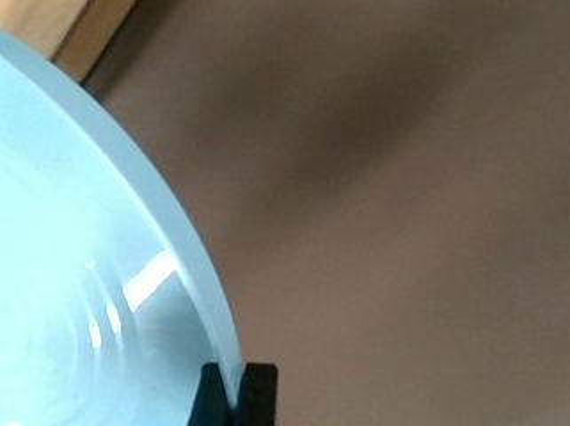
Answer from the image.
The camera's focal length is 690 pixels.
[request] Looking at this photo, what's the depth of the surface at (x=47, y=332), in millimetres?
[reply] about 193mm
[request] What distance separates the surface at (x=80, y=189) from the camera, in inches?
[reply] about 6in
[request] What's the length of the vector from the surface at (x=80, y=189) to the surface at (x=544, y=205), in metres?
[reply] about 0.43m
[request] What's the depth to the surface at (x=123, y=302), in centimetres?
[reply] about 18cm
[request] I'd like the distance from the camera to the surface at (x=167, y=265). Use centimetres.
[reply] about 16cm
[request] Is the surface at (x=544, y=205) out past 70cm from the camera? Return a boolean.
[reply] false
